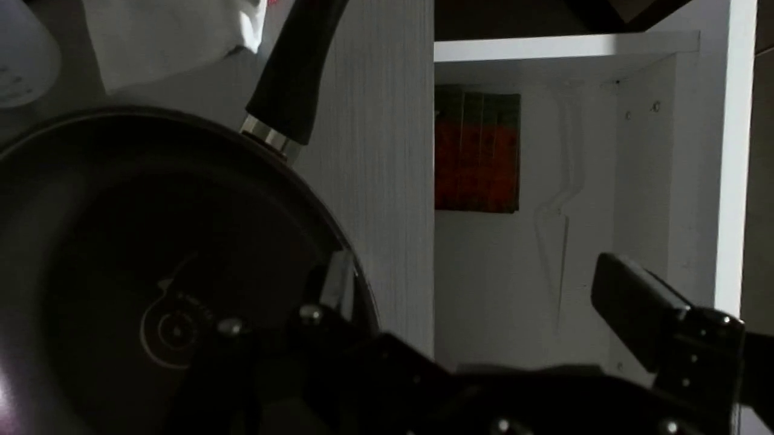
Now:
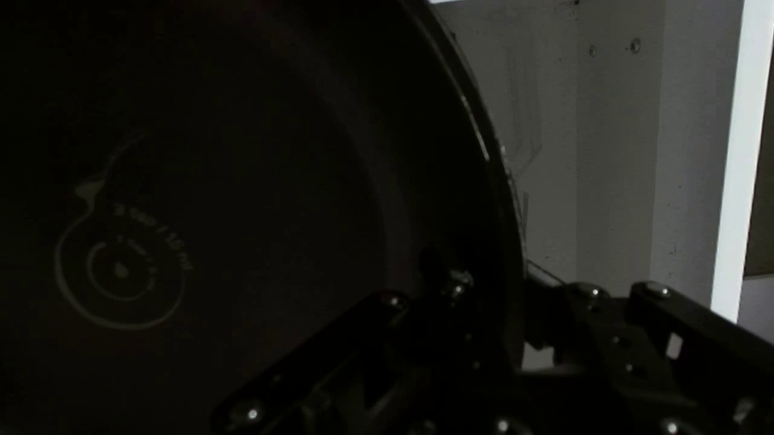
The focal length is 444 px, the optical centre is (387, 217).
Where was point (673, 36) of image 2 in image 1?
[681, 97]
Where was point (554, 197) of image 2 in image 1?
[593, 232]
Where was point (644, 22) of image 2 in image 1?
[662, 89]
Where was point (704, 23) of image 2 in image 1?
[701, 87]
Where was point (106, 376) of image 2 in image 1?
[262, 256]
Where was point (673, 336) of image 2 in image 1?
on the gripper
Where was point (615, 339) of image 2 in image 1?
on the gripper
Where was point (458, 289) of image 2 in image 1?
on the gripper
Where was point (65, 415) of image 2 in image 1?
[230, 280]
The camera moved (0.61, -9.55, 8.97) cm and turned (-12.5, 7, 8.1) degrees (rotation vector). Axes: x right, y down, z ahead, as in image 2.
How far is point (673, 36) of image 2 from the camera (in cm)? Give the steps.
Match in image 1: (681, 97)
Lens distortion: small
Corrected for the turn = (681, 97) rotated by (12.5, -7, -8.1) degrees = (605, -41)
Shift in y = -41 - 36 = -77 px
Pixels from centre = -41 - 217 = -258 px
Depth = (focal length × move down - pixels from centre × move ahead) / shift = (444 × (-9.55) - (-258) × 8.97) / (-77) = (-4240.2 - (-2314.26)) / (-77) = -1925.94 / (-77) = 25.0 cm
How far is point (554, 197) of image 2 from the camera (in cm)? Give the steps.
Match in image 1: (593, 232)
Lens distortion: small
Corrected for the turn = (593, 232) rotated by (12.5, -7, -8.1) degrees = (527, 111)
Shift in y = 111 - 197 = -86 px
Pixels from centre = 111 - 217 = -106 px
Depth = (focal length × move down - pixels from centre × move ahead) / shift = (444 × (-9.55) - (-106) × 8.97) / (-86) = (-4240.2 - (-950.82)) / (-86) = -3289.38 / (-86) = 38.2 cm
